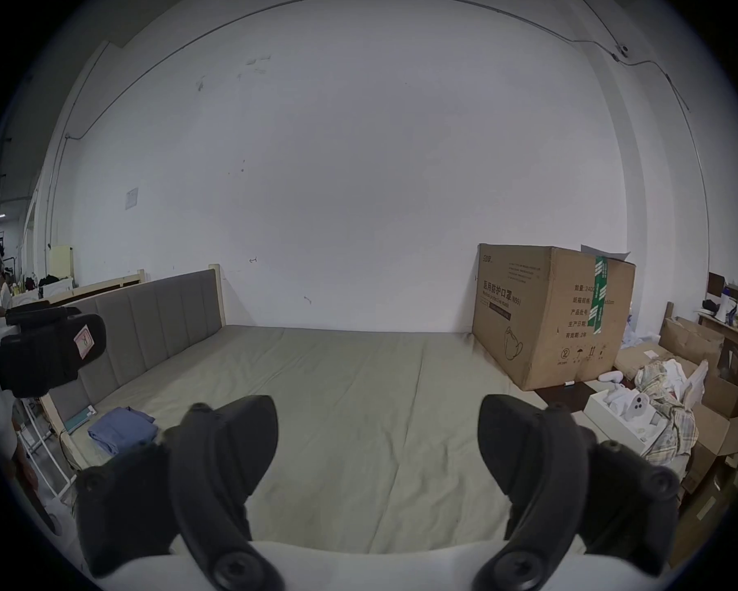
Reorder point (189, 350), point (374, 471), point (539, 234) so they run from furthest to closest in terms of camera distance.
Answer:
1. point (539, 234)
2. point (189, 350)
3. point (374, 471)

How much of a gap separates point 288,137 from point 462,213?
104.7 cm

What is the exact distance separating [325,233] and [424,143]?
2.349 ft

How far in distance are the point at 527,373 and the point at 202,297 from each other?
60.39 inches

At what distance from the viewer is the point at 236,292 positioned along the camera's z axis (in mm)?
1251

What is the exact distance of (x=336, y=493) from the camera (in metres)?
0.34

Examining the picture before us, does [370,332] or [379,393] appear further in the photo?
[370,332]

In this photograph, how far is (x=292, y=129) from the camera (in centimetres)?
104.7

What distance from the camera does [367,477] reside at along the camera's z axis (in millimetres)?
380

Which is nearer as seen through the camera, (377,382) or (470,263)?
(377,382)

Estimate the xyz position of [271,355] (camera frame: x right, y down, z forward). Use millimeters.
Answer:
(-419, 255, 916)

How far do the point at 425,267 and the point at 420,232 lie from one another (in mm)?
182

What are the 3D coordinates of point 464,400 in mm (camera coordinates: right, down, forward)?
(292, 323, 628)

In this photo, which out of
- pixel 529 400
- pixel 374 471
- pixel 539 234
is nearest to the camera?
pixel 374 471

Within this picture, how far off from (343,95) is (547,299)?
1.41m

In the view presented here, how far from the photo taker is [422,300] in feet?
3.97

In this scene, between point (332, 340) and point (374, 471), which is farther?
point (332, 340)

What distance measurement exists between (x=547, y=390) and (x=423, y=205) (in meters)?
1.00

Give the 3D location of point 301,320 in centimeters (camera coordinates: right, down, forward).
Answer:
(-38.3, 14.2, 126.6)

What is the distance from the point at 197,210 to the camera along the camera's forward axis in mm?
1155

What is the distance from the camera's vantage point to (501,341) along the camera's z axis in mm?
857

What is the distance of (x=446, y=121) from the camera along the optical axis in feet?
3.26

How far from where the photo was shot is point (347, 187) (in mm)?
1112
